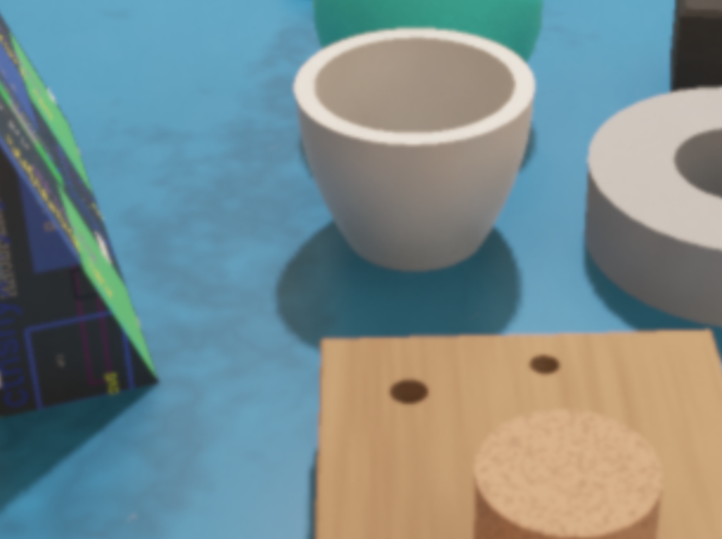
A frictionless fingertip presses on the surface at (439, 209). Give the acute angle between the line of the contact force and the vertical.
77 deg.
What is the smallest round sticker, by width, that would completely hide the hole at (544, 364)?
0.6 centimetres.
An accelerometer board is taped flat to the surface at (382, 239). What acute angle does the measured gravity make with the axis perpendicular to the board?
69 deg.
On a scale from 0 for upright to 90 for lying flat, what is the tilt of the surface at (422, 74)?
7 deg.
